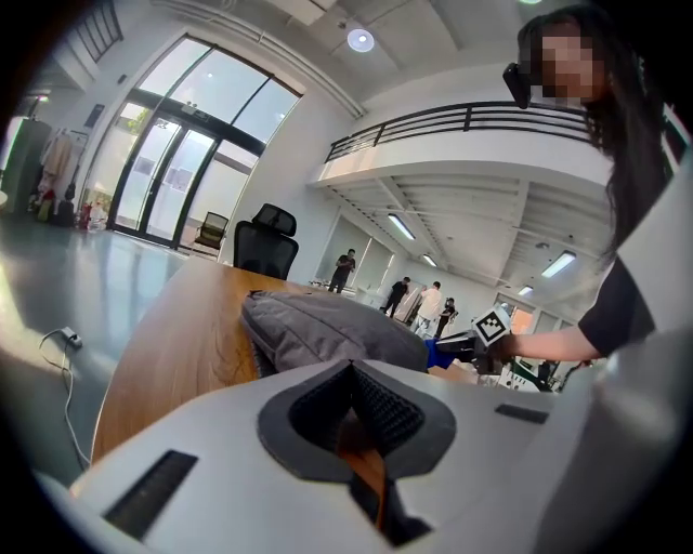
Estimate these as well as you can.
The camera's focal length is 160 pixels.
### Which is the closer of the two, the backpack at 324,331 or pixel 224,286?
the backpack at 324,331

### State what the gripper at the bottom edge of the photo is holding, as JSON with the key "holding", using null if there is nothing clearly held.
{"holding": null}

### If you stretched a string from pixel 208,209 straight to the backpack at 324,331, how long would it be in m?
3.96 m

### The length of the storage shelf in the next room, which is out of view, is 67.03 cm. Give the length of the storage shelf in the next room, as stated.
The storage shelf in the next room is 67.03 cm long.

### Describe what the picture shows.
A fisheye view from a gripper shows a grey bag on a wooden table in a bright, high-ceilinged room, with a long-haired person on the right and several people in the background.

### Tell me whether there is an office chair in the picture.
Yes, there is.

